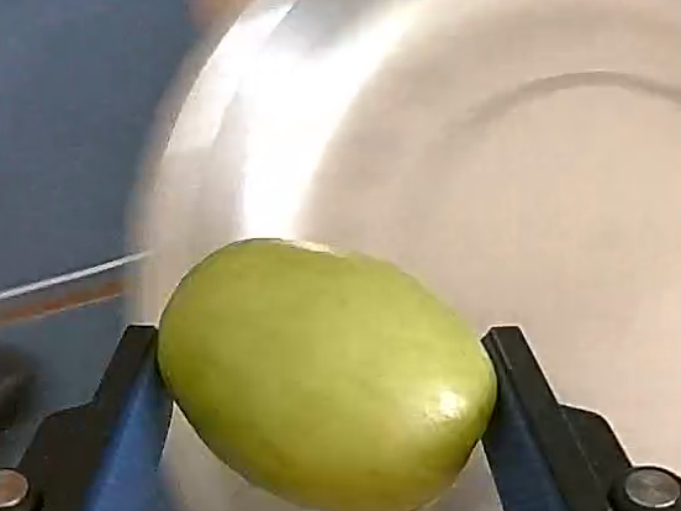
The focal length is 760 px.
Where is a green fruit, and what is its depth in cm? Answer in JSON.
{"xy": [330, 380], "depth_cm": 9.3}
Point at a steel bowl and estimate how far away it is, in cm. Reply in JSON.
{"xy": [611, 96], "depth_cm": 21.0}
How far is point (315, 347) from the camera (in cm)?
9.5
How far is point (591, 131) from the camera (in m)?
0.207
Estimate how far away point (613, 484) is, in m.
0.075
